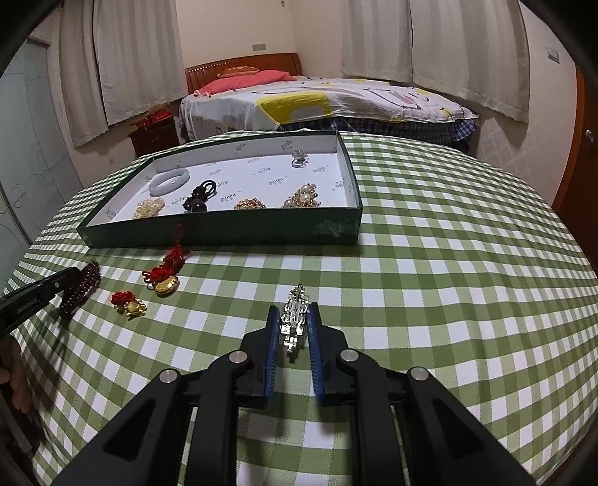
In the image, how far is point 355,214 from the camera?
156mm

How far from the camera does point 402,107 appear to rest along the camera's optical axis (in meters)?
0.70

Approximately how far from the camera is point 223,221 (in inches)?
6.71

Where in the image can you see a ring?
(299, 159)

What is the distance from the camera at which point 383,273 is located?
0.511 feet

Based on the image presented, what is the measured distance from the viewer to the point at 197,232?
18.1 centimetres

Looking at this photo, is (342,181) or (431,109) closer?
(342,181)

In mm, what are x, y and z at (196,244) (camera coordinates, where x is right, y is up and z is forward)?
(-86, 11, 194)

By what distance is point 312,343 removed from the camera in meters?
0.09

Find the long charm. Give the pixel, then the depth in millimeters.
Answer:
(166,272), 166 millimeters

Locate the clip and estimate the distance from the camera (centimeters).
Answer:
(295, 321), 12.6 centimeters

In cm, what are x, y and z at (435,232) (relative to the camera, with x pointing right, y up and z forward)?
(13.3, 2.2, 18.2)

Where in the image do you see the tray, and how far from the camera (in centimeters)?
(224,228), 17.6 centimeters

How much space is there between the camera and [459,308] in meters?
0.12

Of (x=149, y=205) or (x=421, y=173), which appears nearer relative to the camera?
(x=149, y=205)

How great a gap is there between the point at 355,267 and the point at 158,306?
0.496 feet

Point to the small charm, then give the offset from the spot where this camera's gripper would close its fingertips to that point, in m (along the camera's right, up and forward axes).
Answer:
(129,302), offset (-0.132, -0.001, 0.019)

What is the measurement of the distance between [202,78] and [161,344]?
2.66m

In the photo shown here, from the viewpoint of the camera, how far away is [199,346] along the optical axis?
12.8cm

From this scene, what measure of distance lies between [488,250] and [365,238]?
12.9 centimetres

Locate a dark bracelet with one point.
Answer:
(199, 194)

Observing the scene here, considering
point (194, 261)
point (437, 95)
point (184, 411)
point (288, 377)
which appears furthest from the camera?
point (437, 95)

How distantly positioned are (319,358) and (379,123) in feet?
2.73
